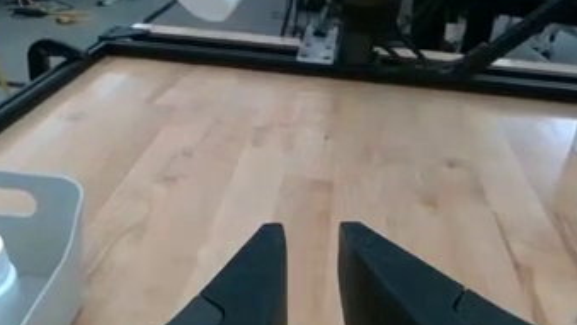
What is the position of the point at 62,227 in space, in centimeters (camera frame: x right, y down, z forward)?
(-14.8, 4.2, 35.4)

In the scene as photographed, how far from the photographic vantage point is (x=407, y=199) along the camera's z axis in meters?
0.52

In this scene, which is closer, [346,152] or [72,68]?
[346,152]

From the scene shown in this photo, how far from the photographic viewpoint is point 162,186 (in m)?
0.50

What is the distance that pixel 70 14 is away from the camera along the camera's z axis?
13.828 feet

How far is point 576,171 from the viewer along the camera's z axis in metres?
0.59

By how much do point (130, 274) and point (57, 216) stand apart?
0.238 feet

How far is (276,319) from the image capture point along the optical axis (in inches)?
2.95

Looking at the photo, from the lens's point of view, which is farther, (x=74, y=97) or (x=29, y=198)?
(x=74, y=97)

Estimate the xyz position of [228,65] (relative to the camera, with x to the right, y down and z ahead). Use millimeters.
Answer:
(-89, -144, 809)

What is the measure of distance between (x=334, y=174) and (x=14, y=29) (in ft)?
12.68

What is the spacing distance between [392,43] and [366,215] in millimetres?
423

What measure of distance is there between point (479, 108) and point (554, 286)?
348 millimetres

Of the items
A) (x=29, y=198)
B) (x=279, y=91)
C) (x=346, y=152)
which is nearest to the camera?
(x=29, y=198)

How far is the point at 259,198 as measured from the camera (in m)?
0.50

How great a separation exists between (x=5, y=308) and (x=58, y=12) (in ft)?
14.65

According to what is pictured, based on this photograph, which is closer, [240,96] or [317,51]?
[240,96]

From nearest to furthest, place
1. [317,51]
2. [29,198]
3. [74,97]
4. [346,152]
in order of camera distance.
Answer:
[29,198] < [346,152] < [74,97] < [317,51]

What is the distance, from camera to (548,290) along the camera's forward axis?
0.42 meters

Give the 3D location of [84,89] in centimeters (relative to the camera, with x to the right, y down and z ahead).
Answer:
(-26.5, -9.5, 69.5)

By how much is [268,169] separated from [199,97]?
19.5cm

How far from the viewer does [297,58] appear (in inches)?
31.53

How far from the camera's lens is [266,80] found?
0.76m
